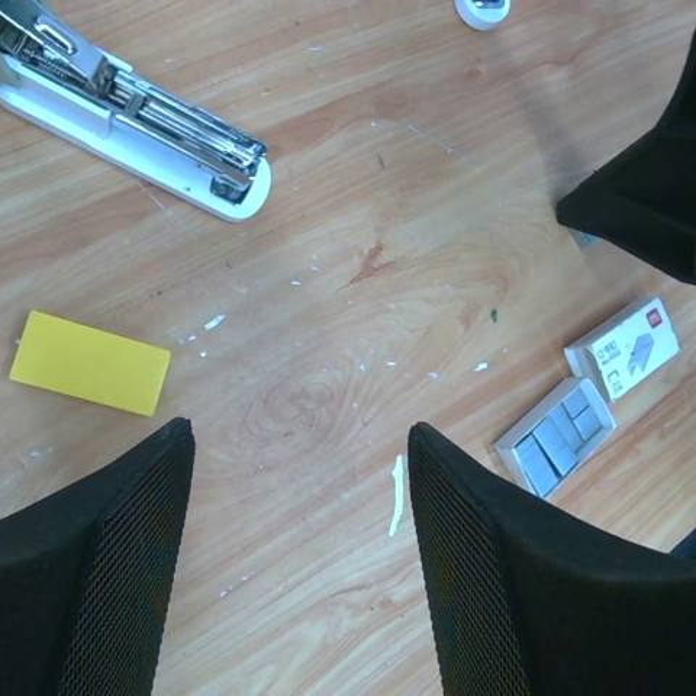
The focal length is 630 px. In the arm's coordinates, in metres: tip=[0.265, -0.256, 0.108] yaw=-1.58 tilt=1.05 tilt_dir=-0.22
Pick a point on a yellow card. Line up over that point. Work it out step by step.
Yellow card: pixel (79, 361)
Spot straight below the gripper: (212, 435)
Gap right in the image: about -0.050 m
Gap up in the image: about 0.024 m
Image right, in the arm's axes = (cos(yaw), sin(yaw)) = (cos(-1.58), sin(-1.58)) = (-0.009, -1.000)
Image up, in the arm's axes = (-sin(yaw), cos(yaw)) = (1.000, -0.009)
Move = gap right * image right + gap up * image up = -0.050 * (-0.009, -1.000) + 0.024 * (1.000, -0.009) = (0.024, 0.050) m
Goal = tip + move = (0.265, -0.256) + (0.024, 0.050) = (0.289, -0.206) m
Length of the move = sqrt(0.024^2 + 0.050^2) = 0.055 m
Lined up already (within 0.02 m)? 0.055 >= 0.02, so no
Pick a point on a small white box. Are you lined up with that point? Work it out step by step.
Small white box: pixel (630, 347)
Spot straight below the gripper: (212, 435)
Gap right in the image: about 0.198 m
Gap up in the image: about 0.046 m
Image right, in the arm's axes = (cos(yaw), sin(yaw)) = (cos(-1.58), sin(-1.58)) = (-0.009, -1.000)
Image up, in the arm's axes = (-sin(yaw), cos(yaw)) = (1.000, -0.009)
Move = gap right * image right + gap up * image up = 0.198 * (-0.009, -1.000) + 0.046 * (1.000, -0.009) = (0.044, -0.198) m
Goal = tip + move = (0.265, -0.256) + (0.044, -0.198) = (0.309, -0.454) m
Length of the move = sqrt(0.044^2 + (-0.198)^2) = 0.203 m
Lined up (within 0.02 m)? 0.203 >= 0.02, so no
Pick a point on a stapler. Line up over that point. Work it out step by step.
Stapler: pixel (65, 86)
Spot straight below the gripper: (212, 435)
Gap right in the image: about -0.061 m
Gap up in the image: about 0.111 m
Image right, in the arm's axes = (cos(yaw), sin(yaw)) = (cos(-1.58), sin(-1.58)) = (-0.009, -1.000)
Image up, in the arm's axes = (-sin(yaw), cos(yaw)) = (1.000, -0.009)
Move = gap right * image right + gap up * image up = -0.061 * (-0.009, -1.000) + 0.111 * (1.000, -0.009) = (0.112, 0.060) m
Goal = tip + move = (0.265, -0.256) + (0.112, 0.060) = (0.377, -0.196) m
Length of the move = sqrt(0.112^2 + 0.060^2) = 0.127 m
Lined up already (within 0.02 m)? 0.127 >= 0.02, so no
